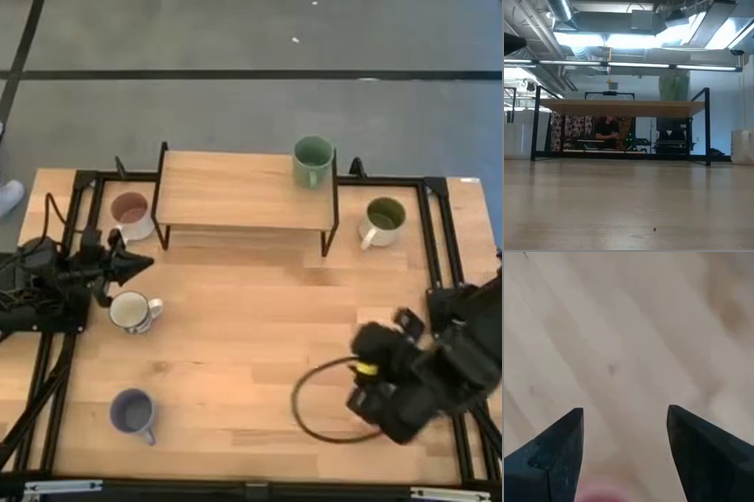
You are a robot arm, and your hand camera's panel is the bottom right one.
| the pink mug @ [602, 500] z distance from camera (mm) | 336 |
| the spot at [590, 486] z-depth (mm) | 337 |
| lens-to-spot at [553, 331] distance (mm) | 363 |
